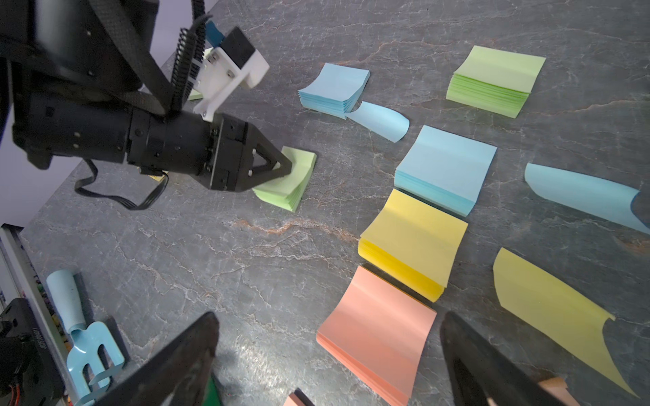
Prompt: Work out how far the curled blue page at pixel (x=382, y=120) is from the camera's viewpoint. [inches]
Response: I'd say 11.5 inches.

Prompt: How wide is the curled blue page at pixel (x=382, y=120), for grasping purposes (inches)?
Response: 1.3 inches wide.

